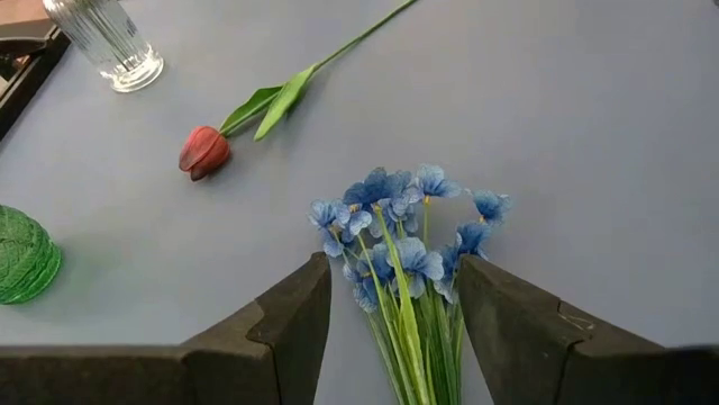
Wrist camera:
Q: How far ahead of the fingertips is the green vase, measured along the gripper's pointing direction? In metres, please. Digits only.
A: 0.140
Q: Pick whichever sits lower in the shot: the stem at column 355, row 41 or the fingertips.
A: the fingertips
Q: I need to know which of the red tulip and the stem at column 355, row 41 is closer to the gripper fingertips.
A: red tulip
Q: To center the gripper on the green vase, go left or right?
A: left
